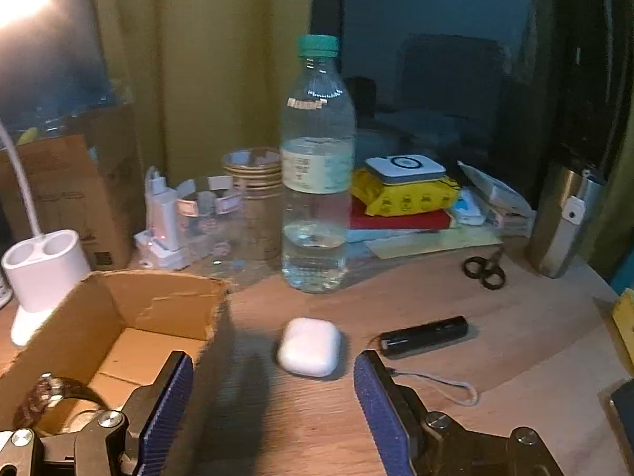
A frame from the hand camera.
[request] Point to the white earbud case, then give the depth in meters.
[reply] (309, 353), 0.234m
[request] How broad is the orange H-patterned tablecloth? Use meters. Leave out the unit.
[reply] Not in the image
